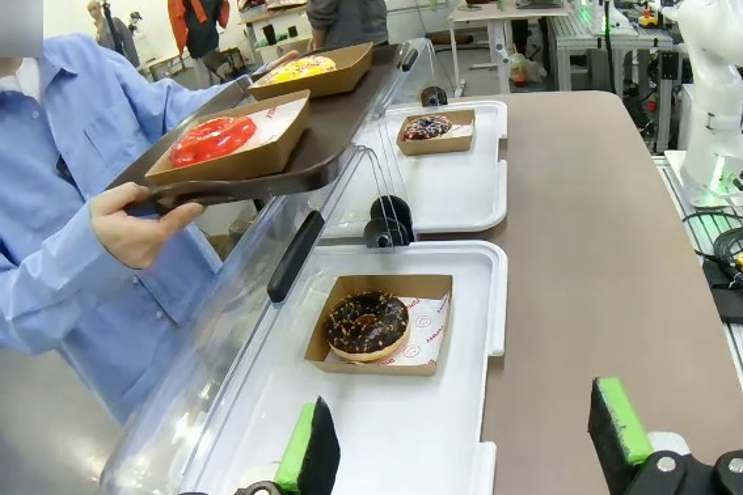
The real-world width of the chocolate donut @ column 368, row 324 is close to 3.6 inches.
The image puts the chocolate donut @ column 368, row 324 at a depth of 20.2 inches.
